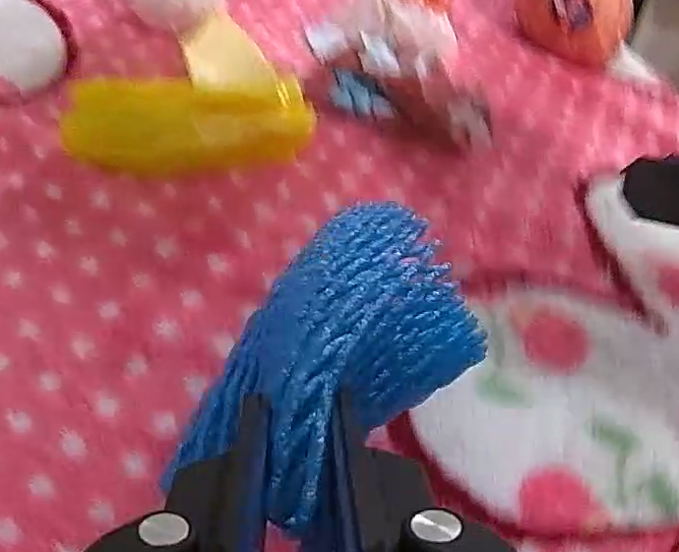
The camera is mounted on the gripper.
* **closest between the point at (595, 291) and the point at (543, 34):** The point at (595, 291)
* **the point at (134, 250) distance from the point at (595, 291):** 180 millimeters
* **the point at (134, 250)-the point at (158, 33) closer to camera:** The point at (134, 250)
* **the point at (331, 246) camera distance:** 148 millimeters
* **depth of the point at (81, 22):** 298 millimeters
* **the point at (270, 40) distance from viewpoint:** 319 millimeters
